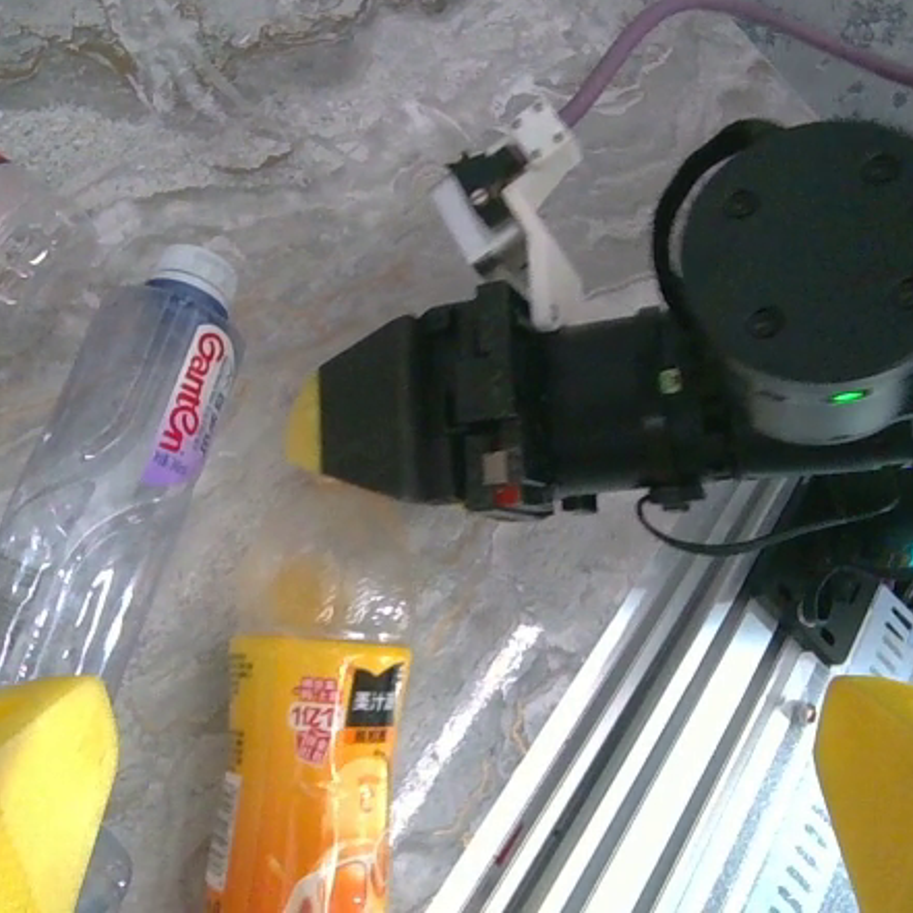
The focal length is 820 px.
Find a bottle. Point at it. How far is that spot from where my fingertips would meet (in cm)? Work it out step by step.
Where the fingertips would meet: pixel (464, 722), depth ~ 9.3 cm
Bottle: pixel (96, 514), depth ~ 26.8 cm
Ahead = object depth - fingertip depth = 26.8 - 9.3 = 17.5 cm
Right of the fingertips ~ -11.9 cm
Down from the fingertips ~ -0.3 cm
Distance = sqrt(ahead**2 + right**2 + down**2) = sqrt(17.5**2 + (-11.9)**2 + (-0.3)**2) = 21.2 cm
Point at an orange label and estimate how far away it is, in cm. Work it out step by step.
Position in the image: (303, 818)
Edge pixels: (229, 772), (390, 787)
Apparent span = sqrt((390 - 229)**2 + (787 - 772)**2) = 162 px
True span ~ 5.1 cm
Distance = focal length * true span / apparent span = 820 * 5.1 / 162 = 25.8 cm
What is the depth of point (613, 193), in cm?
47.6
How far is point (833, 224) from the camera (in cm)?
16.0
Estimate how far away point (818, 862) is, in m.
0.398
